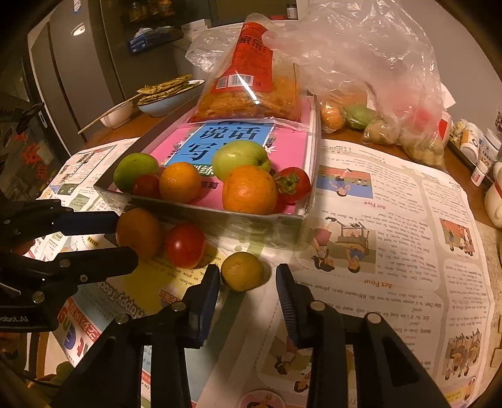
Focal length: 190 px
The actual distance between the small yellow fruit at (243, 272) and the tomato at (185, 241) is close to 4.4 cm.
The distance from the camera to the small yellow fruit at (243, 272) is 11.3 cm.
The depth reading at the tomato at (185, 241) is 12.4 cm.
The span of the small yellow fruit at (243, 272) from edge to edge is 2.6 cm.
